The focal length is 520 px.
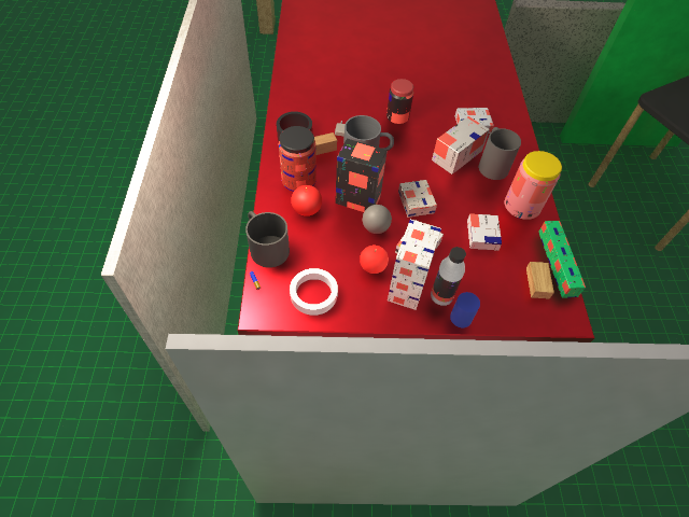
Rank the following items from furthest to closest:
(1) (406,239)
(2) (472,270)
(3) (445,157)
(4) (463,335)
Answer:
(3) (445,157), (2) (472,270), (4) (463,335), (1) (406,239)

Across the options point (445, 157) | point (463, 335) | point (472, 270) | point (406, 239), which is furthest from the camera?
point (445, 157)

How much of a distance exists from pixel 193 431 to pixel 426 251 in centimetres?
103.9

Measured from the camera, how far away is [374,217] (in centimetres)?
114.9

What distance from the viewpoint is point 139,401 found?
1.645m

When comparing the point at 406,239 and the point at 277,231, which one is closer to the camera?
the point at 406,239

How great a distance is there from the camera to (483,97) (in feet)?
4.898

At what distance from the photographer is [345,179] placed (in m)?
1.165

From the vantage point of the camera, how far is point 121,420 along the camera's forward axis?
1.609 metres

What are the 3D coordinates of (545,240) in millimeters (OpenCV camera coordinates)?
(461, -41, 1187)

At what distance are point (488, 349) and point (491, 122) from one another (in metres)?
0.922

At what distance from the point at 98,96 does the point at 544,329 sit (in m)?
2.300

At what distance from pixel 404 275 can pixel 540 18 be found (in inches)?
61.90

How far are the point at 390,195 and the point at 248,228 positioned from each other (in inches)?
14.61

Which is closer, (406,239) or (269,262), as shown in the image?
(406,239)

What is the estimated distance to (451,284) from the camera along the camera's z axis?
40.50 inches

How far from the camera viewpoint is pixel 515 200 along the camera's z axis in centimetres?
120.8

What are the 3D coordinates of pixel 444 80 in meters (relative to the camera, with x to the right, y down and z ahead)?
(0.295, -0.528, 1.531)

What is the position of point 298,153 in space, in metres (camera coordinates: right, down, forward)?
(-0.102, -0.235, 1.154)

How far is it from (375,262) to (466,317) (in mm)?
219

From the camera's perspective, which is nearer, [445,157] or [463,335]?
[463,335]

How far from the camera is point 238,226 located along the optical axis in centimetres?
201.3

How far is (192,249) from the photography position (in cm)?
134.7
